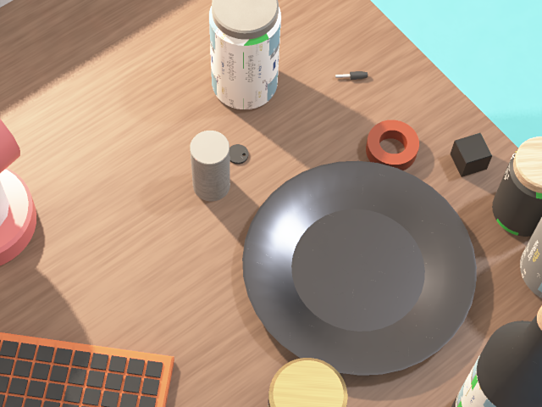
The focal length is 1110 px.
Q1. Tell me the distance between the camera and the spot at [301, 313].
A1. about 1.18 meters

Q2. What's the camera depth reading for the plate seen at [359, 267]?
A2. about 1.21 meters

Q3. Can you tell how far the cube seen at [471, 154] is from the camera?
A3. about 1.25 meters

